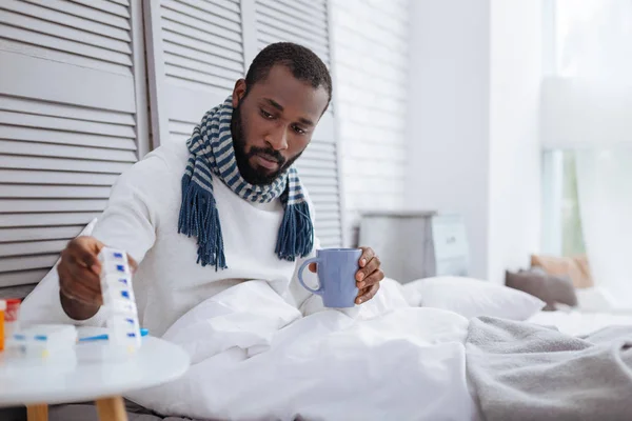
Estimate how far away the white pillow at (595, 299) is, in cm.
389.6
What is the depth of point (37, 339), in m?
0.756
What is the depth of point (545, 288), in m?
3.428
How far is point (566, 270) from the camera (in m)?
3.947
